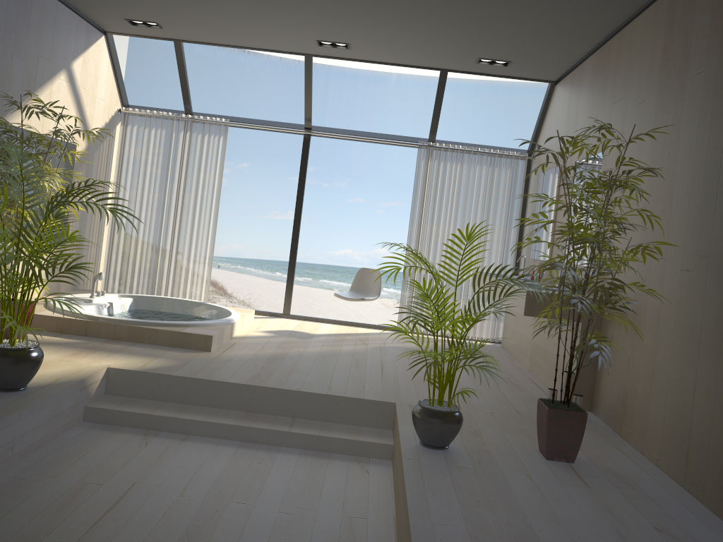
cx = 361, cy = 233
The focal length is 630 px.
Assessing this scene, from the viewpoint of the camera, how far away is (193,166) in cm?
682

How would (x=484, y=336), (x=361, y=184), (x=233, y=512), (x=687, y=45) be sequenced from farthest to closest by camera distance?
(x=361, y=184) → (x=484, y=336) → (x=687, y=45) → (x=233, y=512)

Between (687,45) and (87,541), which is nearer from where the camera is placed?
(87,541)

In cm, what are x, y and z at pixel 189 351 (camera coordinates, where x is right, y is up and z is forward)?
(-129, -88, 467)

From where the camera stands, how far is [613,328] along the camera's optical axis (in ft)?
13.3

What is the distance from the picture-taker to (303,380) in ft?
13.8

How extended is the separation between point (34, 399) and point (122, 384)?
810mm

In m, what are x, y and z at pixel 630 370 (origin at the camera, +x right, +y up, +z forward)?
(1.60, -0.81, 3.72)

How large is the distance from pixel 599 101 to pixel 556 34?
62 cm

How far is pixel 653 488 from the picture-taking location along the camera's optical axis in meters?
2.93

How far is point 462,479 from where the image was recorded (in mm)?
2759

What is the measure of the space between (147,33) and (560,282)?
5.03m

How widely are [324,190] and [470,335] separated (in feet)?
35.7

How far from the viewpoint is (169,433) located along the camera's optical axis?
12.0ft

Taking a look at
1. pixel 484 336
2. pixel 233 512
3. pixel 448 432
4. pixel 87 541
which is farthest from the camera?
pixel 484 336

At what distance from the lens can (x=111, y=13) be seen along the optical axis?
5.70m

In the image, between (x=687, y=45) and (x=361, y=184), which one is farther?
(x=361, y=184)

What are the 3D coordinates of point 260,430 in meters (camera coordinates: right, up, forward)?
(-0.59, -1.15, 3.65)

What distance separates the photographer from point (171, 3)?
17.1 ft

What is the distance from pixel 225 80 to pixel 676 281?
14.8 meters

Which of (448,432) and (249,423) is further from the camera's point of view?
(249,423)

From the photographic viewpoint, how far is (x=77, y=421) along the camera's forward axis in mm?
3607

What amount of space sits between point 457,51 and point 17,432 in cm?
445
